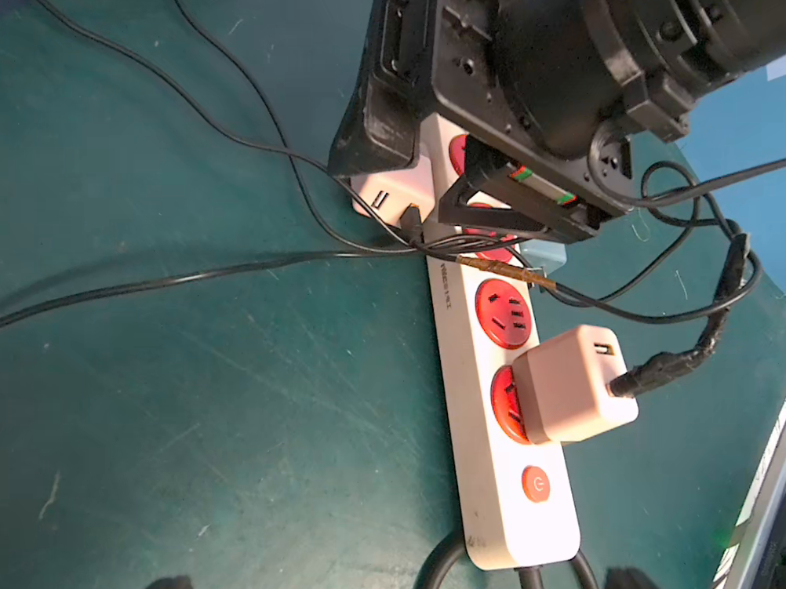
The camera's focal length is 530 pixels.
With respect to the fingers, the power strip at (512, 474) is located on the right.
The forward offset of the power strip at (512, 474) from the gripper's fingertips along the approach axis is 11.1 cm.
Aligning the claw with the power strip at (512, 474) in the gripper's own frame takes 5.0 cm to the right and 9.5 cm down.
